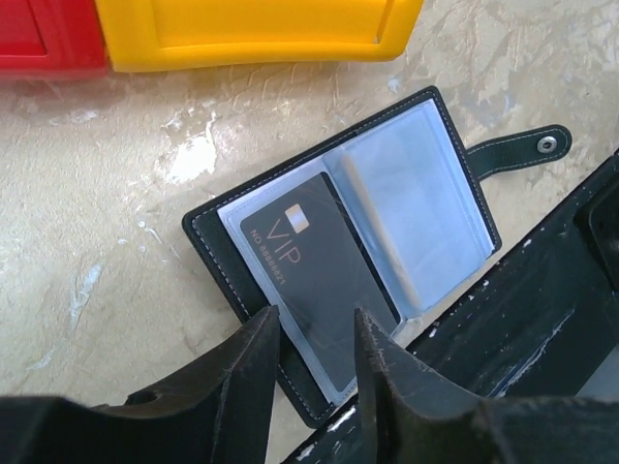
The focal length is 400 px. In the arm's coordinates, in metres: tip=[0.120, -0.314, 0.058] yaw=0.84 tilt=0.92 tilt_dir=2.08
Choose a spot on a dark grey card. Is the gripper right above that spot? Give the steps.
Dark grey card: pixel (304, 240)
Going straight down, the gripper lands at: (292, 308)
Offset right in the image ≈ 0.005 m
Offset up in the image ≈ 0.029 m
Image right, in the arm's axes = (cos(yaw), sin(yaw)) = (cos(0.84), sin(0.84)) = (0.667, 0.745)
Image up, in the arm's axes = (-sin(yaw), cos(yaw)) = (-0.745, 0.667)
Move = offset right × image right + offset up × image up = 0.005 × (0.667, 0.745) + 0.029 × (-0.745, 0.667) = (-0.018, 0.023) m
New position = tip + move = (0.120, -0.314) + (-0.018, 0.023) = (0.102, -0.291) m
Distance to move = √((-0.018)² + 0.023²) = 0.029 m
Lined up (within 0.02 m)? 0.029 ≥ 0.02, so no
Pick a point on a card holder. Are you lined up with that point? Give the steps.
Card holder: pixel (375, 221)
Going straight down, the gripper lands at: (292, 308)
Offset right in the image ≈ 0.042 m
Offset up in the image ≈ 0.039 m
Image right, in the arm's axes = (cos(yaw), sin(yaw)) = (cos(0.84), sin(0.84)) = (0.667, 0.745)
Image up, in the arm's axes = (-sin(yaw), cos(yaw)) = (-0.745, 0.667)
Move = offset right × image right + offset up × image up = 0.042 × (0.667, 0.745) + 0.039 × (-0.745, 0.667) = (-0.001, 0.057) m
New position = tip + move = (0.120, -0.314) + (-0.001, 0.057) = (0.119, -0.257) m
Distance to move = √((-0.001)² + 0.057²) = 0.057 m
Lined up (within 0.02 m)? 0.057 ≥ 0.02, so no
